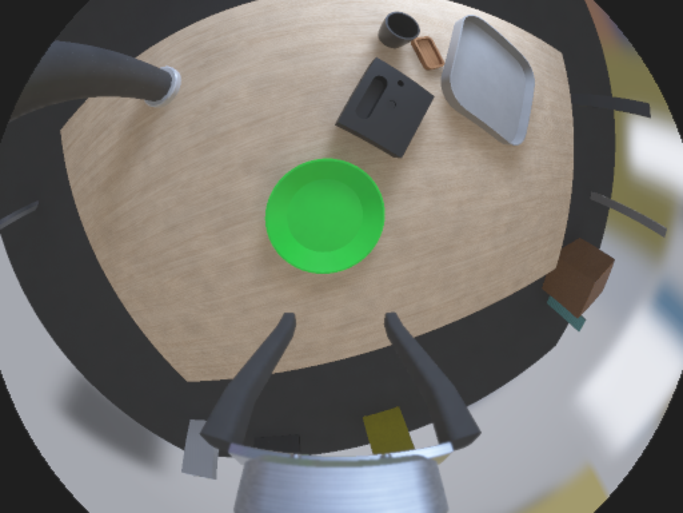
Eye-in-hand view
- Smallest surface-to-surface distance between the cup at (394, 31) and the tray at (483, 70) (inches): 4
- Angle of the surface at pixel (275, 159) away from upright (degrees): 90
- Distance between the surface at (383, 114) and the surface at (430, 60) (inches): 8
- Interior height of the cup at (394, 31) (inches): 2
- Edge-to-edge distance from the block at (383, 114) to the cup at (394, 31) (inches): 2
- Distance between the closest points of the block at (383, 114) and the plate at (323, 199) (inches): 2
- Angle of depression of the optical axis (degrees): 62
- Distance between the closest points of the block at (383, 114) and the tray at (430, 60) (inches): 3
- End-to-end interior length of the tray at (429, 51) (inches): 3
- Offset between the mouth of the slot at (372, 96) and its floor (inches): 1
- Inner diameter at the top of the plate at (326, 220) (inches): 9
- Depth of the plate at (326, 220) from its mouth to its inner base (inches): 1
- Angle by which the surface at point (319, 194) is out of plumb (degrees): 90
